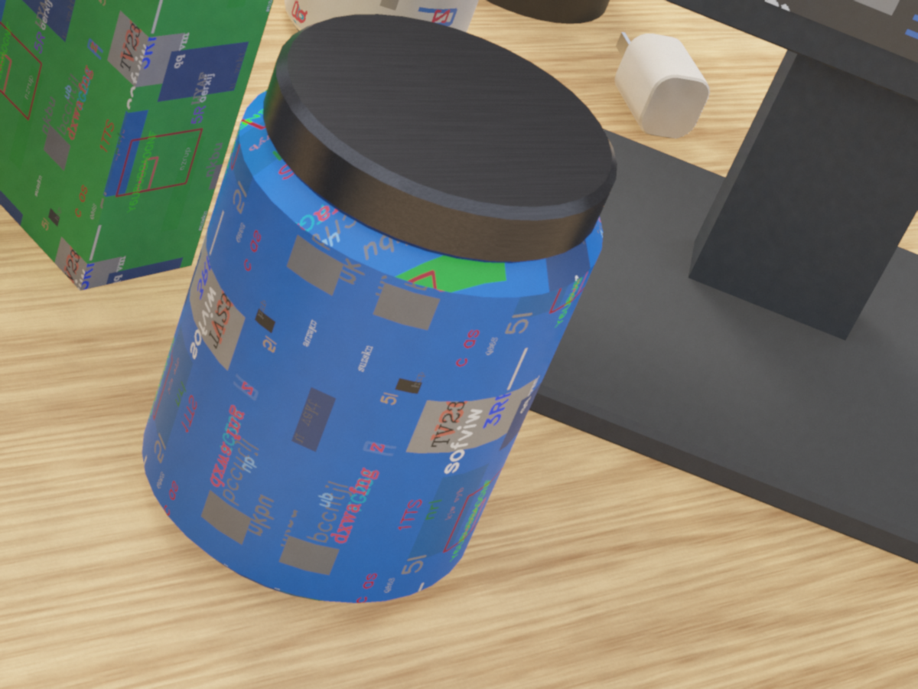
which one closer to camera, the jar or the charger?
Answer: the jar
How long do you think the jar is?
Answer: 13.9 cm
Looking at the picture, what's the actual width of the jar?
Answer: 8.4 cm
